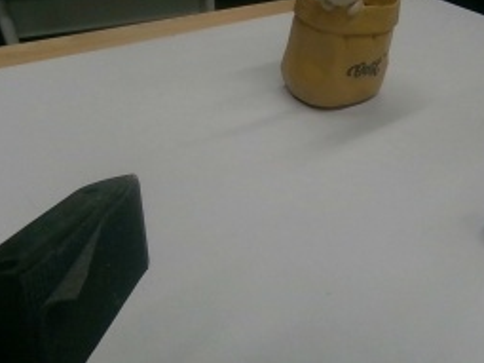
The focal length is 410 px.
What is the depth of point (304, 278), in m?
0.20
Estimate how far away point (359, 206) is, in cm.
23.8
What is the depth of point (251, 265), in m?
0.20
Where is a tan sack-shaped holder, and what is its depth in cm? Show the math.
Pixel: (340, 44)
Edge pixels: (290, 34), (387, 54)
Size in the image = sqrt((387 - 290)^2 + (54 - 34)^2) = 99 px
Actual size: about 7.4 cm
Depth = focal length * actual size / size in the image = 410 * 7.4 / 99 = 30.6 cm
